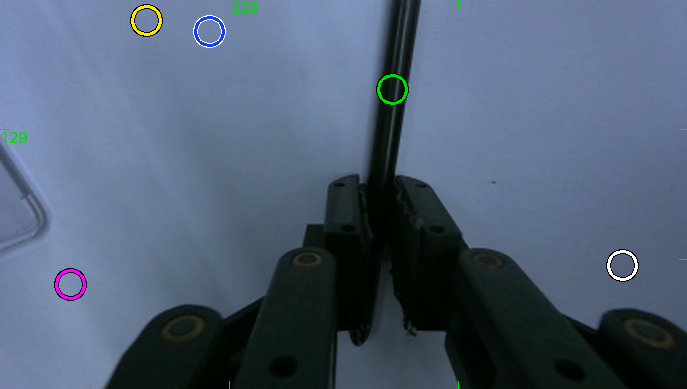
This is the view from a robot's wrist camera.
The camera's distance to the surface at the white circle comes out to 0.108 m.
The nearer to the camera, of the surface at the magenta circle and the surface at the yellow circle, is the surface at the yellow circle.
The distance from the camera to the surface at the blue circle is 0.096 m.
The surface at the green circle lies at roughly 0.096 m from the camera.
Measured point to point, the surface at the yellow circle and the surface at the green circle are 0.070 m apart.
